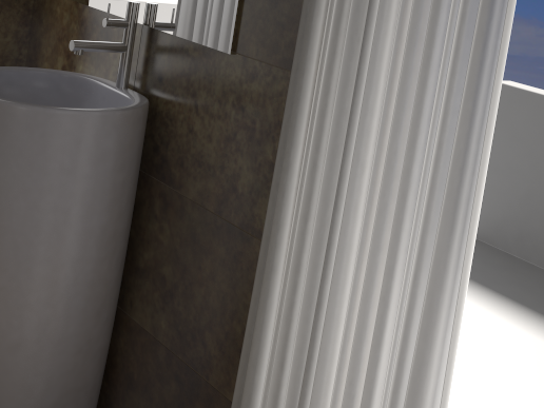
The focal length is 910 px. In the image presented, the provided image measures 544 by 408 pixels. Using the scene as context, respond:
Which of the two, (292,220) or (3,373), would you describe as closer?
(292,220)

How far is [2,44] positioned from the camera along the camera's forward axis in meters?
2.69

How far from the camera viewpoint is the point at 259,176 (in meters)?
1.92

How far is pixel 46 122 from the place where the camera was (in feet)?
6.37

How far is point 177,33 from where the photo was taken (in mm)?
2106

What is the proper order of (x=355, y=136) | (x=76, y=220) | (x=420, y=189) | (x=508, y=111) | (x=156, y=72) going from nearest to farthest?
1. (x=420, y=189)
2. (x=355, y=136)
3. (x=76, y=220)
4. (x=156, y=72)
5. (x=508, y=111)

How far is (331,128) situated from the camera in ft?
5.48

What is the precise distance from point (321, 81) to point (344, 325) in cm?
44

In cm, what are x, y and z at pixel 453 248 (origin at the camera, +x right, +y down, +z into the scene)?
(29, 7, 150)

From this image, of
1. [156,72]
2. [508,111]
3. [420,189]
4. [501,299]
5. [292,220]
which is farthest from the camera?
[508,111]

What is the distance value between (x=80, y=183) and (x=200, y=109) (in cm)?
31

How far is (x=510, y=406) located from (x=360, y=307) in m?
1.62

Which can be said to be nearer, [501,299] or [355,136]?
[355,136]

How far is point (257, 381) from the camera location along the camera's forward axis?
189 cm

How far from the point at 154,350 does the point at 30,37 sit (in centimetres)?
106

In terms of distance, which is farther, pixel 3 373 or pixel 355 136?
pixel 3 373

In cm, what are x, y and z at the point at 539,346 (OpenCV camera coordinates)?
(99, 51, 357)

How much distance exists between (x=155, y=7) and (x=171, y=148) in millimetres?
342

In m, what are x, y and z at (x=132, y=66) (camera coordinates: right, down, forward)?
(-0.35, -0.34, 2.28)

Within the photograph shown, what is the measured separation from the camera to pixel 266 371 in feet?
6.27

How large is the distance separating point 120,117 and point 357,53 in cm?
64

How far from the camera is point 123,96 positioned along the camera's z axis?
2208 mm

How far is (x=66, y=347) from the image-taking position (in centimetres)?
219
